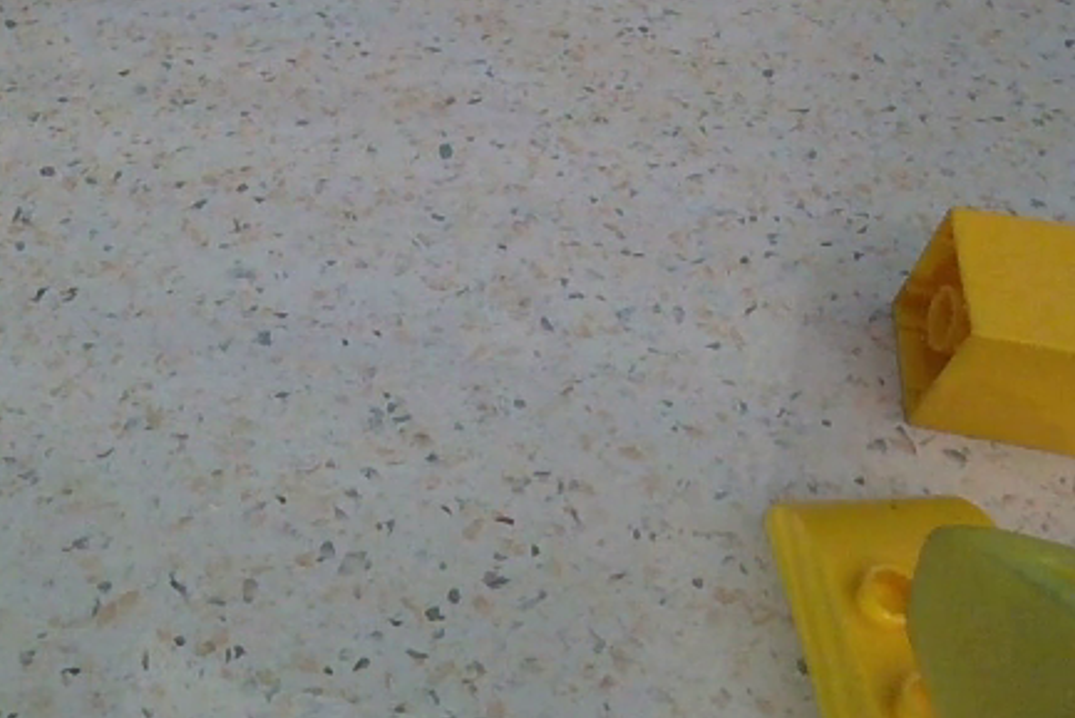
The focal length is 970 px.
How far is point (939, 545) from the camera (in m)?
0.09
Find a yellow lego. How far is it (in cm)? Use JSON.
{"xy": [1041, 331], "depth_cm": 16.9}
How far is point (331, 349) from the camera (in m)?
0.20
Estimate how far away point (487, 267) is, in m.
0.22
